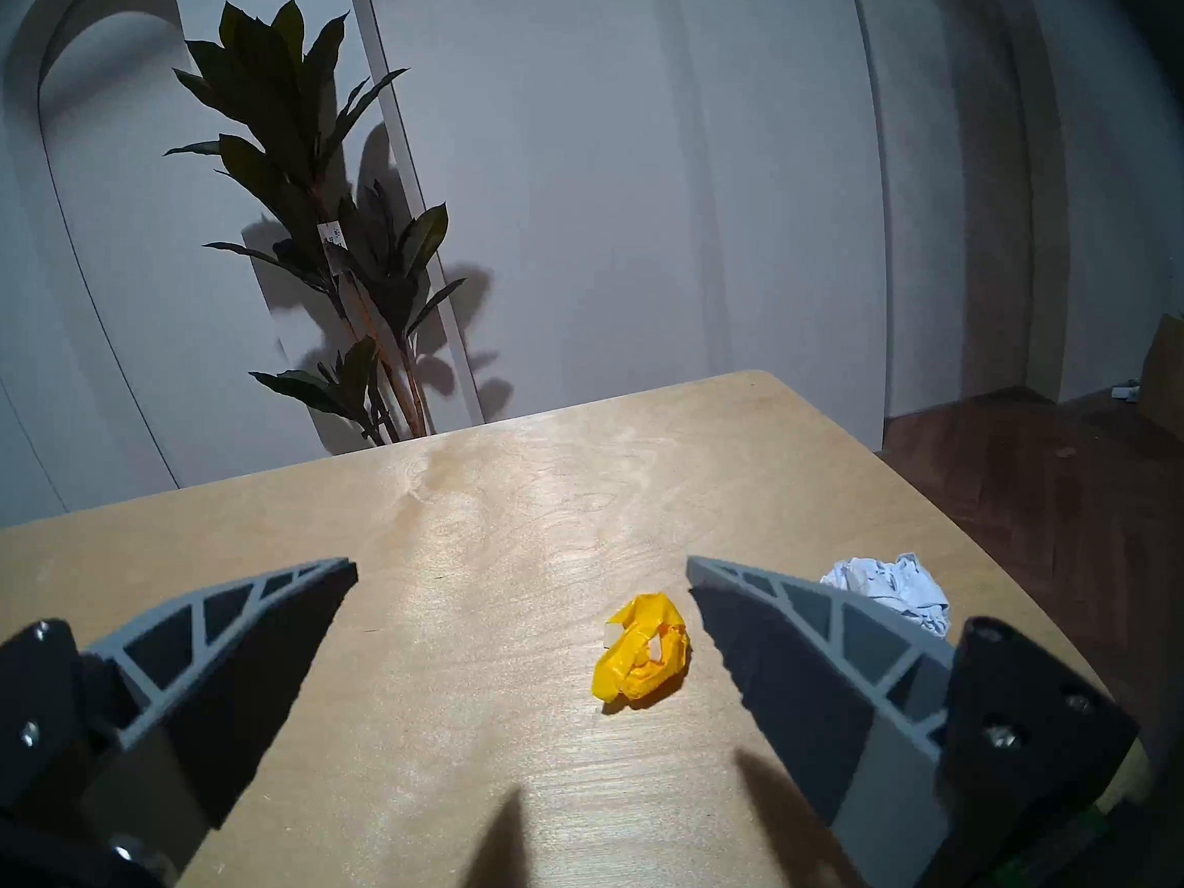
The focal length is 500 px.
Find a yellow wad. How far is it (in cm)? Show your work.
Location: (642, 649)
Edge pixels: (591, 684), (682, 619)
Size in pixels = √((682 - 591)² + (684 - 619)²) = 112 px
True size ≈ 4.5 cm
Distance = focal length × true size / size in pixels = 500 × 4.5 / 112 = 20.1 cm
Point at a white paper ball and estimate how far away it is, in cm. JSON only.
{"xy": [892, 587], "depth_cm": 18.6}
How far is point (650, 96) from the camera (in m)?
1.323
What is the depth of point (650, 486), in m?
0.332
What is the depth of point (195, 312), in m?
1.590
